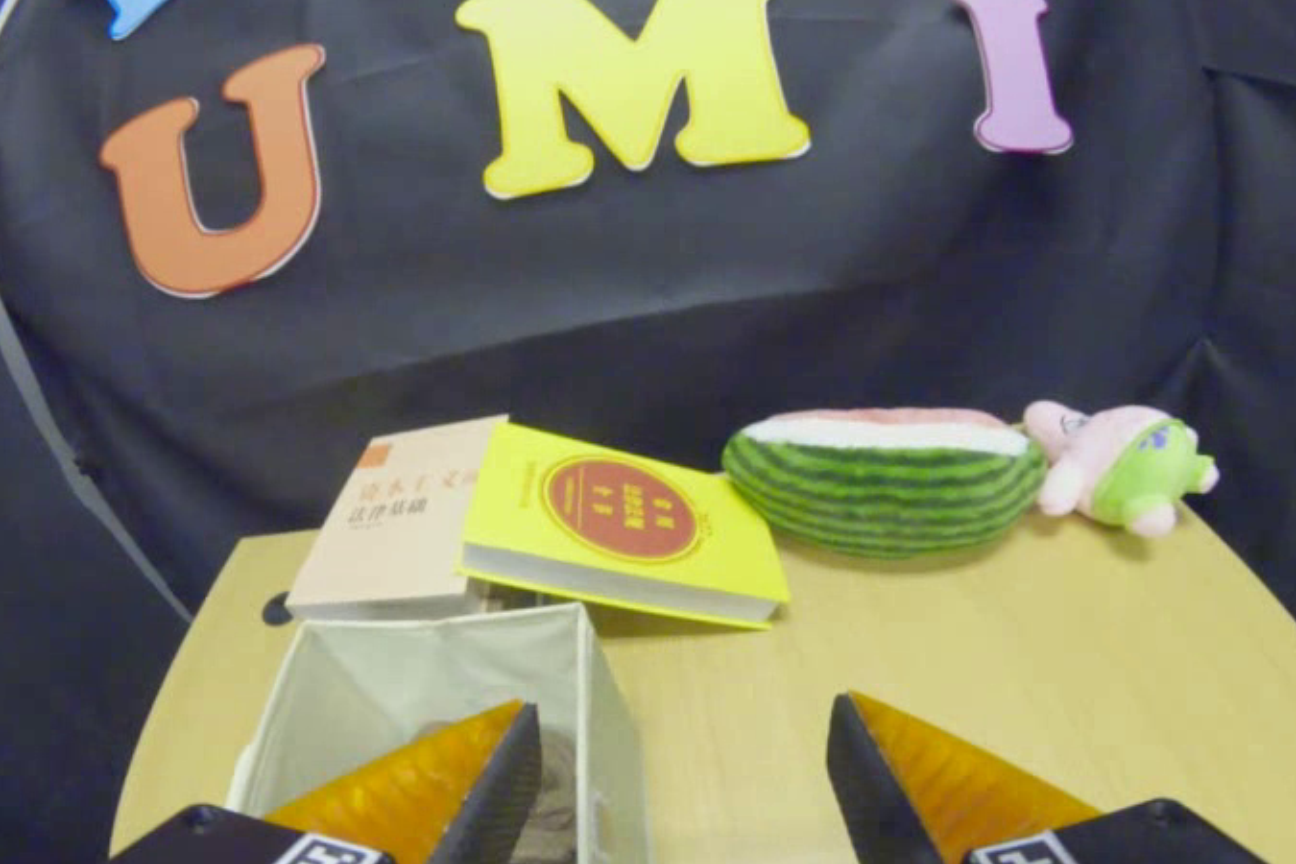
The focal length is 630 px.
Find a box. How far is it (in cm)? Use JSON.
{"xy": [379, 676], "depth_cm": 36.2}
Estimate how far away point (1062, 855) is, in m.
0.064
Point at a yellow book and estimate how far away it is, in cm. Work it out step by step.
Location: (609, 527)
Opposite edges: (475, 495), (782, 573)
Span in the image = sqrt((782 - 475)**2 + (573 - 495)**2) = 317 px
Physical span ~ 26.3 cm
Depth = focal length * physical span / span in the image = 630 * 26.3 / 317 = 52.3 cm
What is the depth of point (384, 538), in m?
0.489
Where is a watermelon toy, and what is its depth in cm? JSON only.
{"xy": [889, 484], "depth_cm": 49.7}
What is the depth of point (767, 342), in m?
0.728
